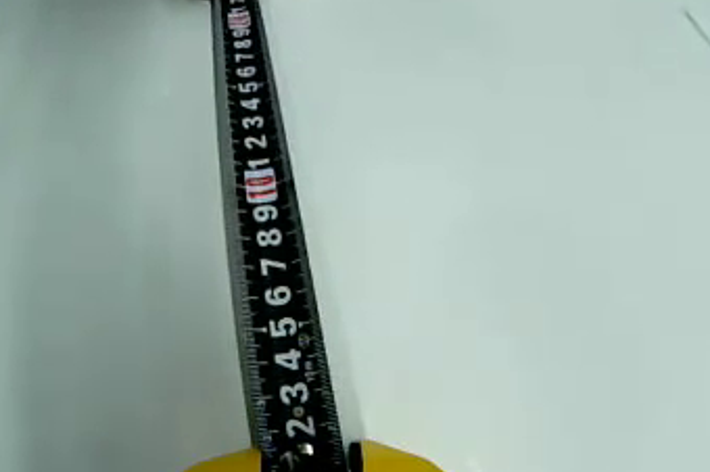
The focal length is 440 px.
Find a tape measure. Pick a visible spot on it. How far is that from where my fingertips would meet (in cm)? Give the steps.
Where the fingertips would meet: pixel (327, 434), depth ~ 12.5 cm
Tape measure: pixel (282, 360), depth ~ 12.0 cm
Forward = object depth - fingertip depth = 12.0 - 12.5 = -0.5 cm
Right of the fingertips ~ -1.3 cm
Down from the fingertips ~ -2.6 cm
Distance = sqrt(forward**2 + right**2 + down**2) = sqrt((-0.5)**2 + (-1.3)**2 + (-2.6)**2) = 2.9 cm
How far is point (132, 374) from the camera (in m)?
0.134
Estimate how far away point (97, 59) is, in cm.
19.3
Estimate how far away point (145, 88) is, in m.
0.182
